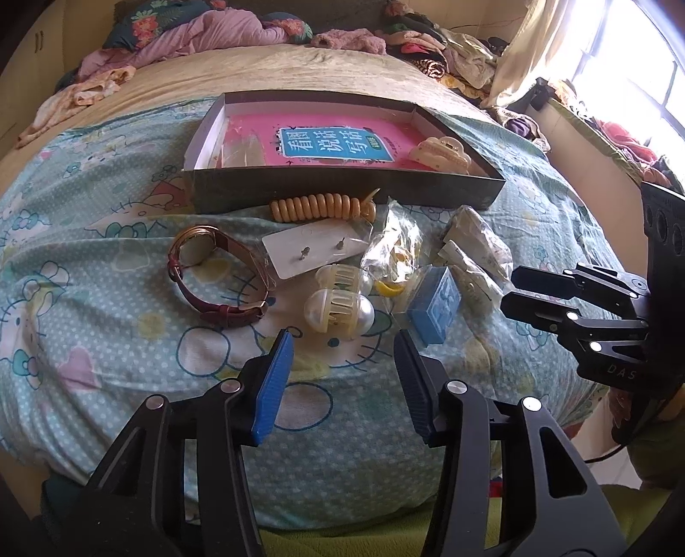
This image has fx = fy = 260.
the shallow dark box at (x=342, y=180) minus the pearl hair clip at (x=340, y=306) depth:
5 cm
far object the earring card at (x=312, y=251) vs the blue case at (x=435, y=306):
the earring card
the surface at (x=315, y=480) distance from lens:
11 cm
